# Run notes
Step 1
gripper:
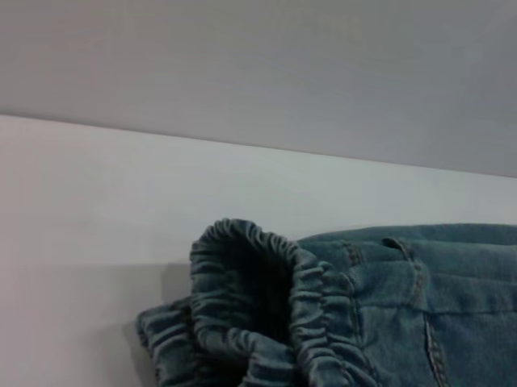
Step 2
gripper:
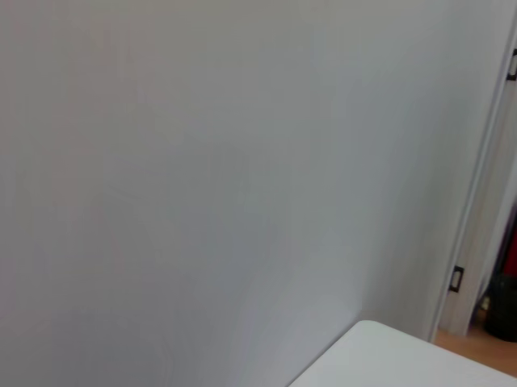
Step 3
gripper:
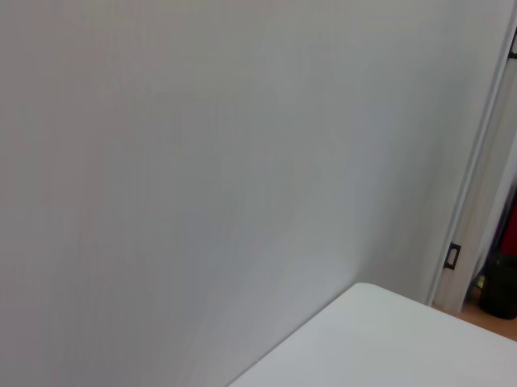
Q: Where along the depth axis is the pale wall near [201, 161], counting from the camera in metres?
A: 0.345 metres
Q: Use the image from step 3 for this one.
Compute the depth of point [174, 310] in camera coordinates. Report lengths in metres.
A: 0.392 metres
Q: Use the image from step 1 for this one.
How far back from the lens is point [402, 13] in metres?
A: 0.326 metres
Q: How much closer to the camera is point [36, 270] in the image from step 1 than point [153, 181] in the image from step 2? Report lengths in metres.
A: 0.053 metres
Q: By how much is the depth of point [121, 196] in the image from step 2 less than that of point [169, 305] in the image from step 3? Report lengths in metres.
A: 0.109 metres
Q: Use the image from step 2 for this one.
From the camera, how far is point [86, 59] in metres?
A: 0.237 metres
